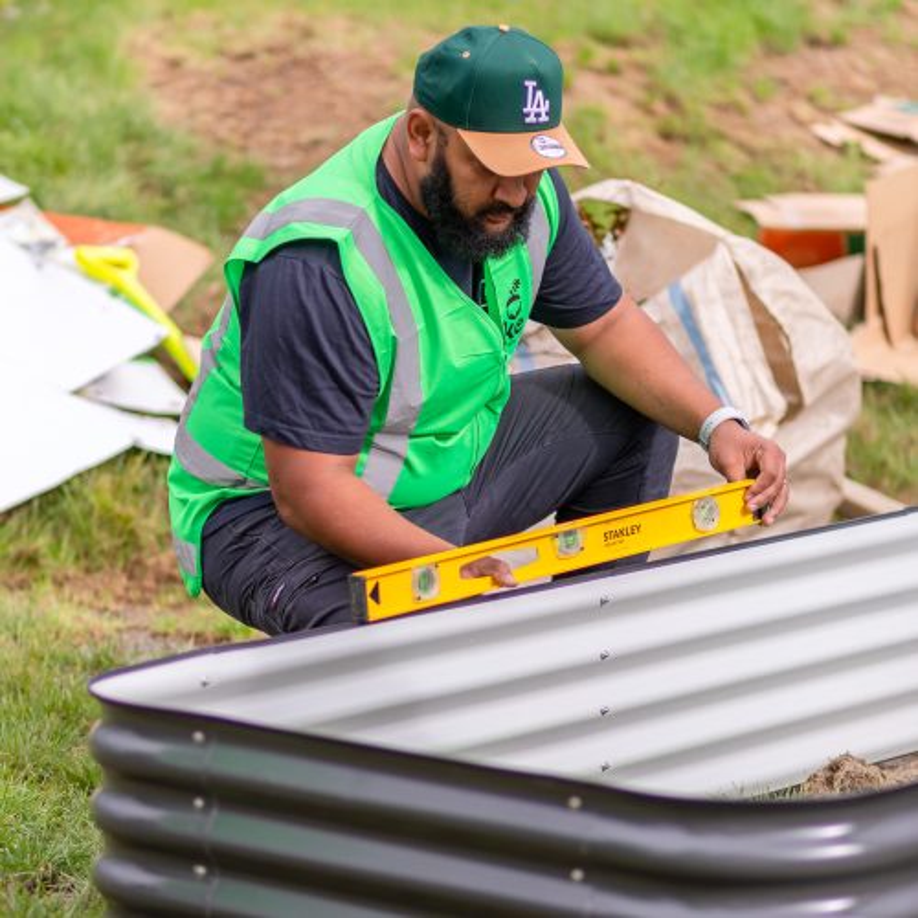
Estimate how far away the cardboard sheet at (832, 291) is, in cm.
1131.2
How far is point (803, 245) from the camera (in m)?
11.74
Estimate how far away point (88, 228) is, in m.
11.35
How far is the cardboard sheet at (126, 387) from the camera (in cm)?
1020.6
